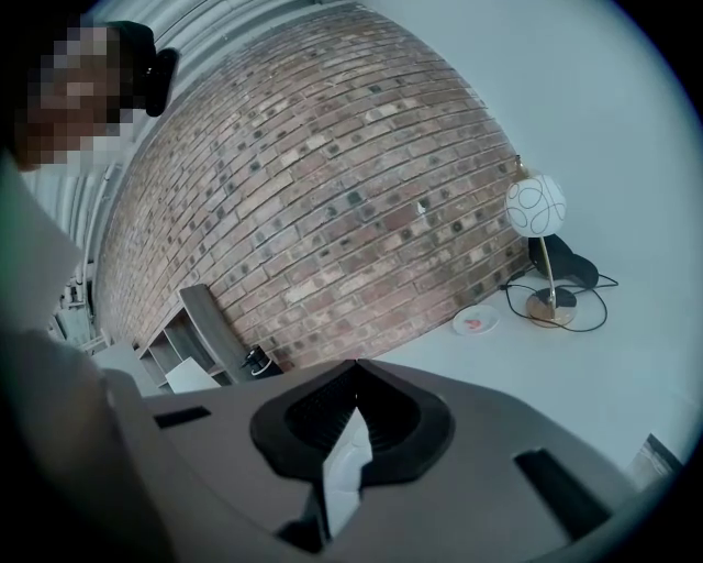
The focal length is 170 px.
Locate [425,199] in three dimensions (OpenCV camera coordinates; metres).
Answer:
(0.223, -0.250, 0.481)

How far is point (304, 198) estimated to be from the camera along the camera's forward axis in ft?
1.605

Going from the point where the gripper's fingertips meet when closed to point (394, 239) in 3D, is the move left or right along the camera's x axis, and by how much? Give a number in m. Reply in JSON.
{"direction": "right", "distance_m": 0.130}

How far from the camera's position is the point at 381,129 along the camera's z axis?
1.442 ft

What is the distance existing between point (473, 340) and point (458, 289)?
0.612 feet

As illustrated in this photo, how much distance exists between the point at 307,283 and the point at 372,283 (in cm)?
21.7

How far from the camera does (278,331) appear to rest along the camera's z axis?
579 millimetres

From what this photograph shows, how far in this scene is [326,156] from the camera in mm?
462

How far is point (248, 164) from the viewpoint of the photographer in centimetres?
46.7

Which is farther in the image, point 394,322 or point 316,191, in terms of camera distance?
point 394,322

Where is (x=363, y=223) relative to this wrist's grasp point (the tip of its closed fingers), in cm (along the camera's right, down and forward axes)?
(3.0, -22.0, 39.4)

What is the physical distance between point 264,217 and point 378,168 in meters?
0.405

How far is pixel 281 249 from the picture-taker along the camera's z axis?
52.1 cm

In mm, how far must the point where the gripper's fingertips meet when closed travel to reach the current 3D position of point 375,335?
493

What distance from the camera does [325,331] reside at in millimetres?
571

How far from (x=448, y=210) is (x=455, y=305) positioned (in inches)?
12.90

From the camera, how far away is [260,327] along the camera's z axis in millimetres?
579

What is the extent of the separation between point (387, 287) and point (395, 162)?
0.407 meters

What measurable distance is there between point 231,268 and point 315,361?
47.7 cm

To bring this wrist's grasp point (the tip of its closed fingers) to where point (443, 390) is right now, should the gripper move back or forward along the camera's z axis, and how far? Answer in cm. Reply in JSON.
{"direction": "back", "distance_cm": 4.6}

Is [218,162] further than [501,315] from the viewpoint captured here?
Yes

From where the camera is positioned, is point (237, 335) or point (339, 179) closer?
point (339, 179)

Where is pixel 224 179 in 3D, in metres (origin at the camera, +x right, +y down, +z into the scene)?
(-0.492, -0.368, 0.477)

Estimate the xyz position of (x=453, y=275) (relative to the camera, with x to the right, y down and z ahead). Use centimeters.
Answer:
(33.3, -0.8, 52.3)

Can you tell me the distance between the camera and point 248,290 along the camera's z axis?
1.811 feet
